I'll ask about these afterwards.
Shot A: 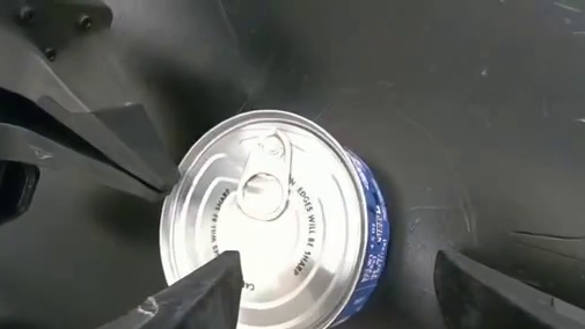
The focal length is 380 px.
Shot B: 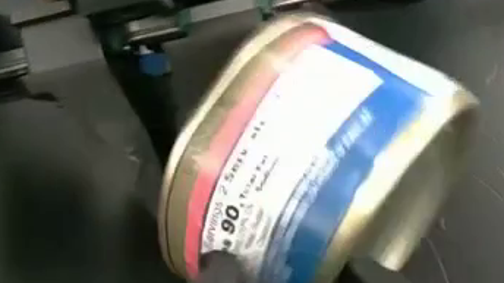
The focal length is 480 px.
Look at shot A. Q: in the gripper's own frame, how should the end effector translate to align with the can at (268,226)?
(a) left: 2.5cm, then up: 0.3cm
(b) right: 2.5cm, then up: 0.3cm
a
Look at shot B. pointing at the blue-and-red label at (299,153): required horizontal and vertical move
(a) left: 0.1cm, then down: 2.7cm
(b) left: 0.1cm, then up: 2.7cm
b
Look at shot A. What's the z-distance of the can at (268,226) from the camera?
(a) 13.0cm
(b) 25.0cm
a
